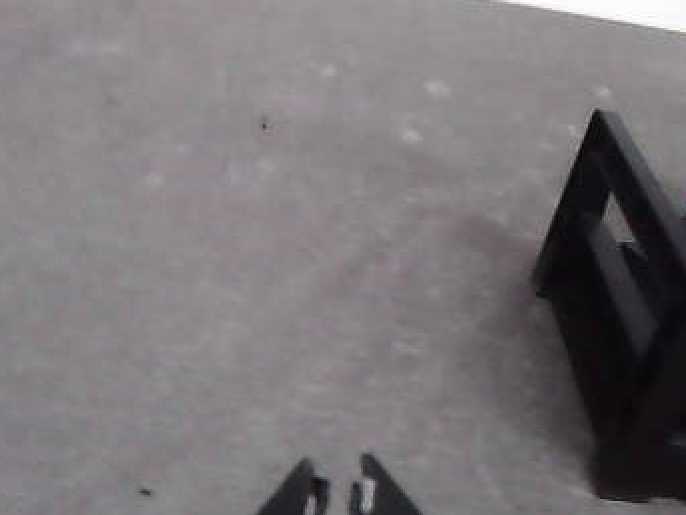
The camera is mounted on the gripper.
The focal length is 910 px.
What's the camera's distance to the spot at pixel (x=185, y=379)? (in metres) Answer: Roughly 0.300 metres from the viewpoint.
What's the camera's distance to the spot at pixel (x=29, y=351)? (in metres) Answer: Roughly 0.299 metres from the viewpoint.
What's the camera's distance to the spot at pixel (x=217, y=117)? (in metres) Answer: Roughly 0.465 metres from the viewpoint.
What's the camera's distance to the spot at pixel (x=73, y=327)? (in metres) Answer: Roughly 0.312 metres from the viewpoint.
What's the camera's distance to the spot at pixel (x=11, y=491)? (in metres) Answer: Roughly 0.251 metres from the viewpoint.
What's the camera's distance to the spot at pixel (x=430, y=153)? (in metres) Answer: Roughly 0.470 metres from the viewpoint.
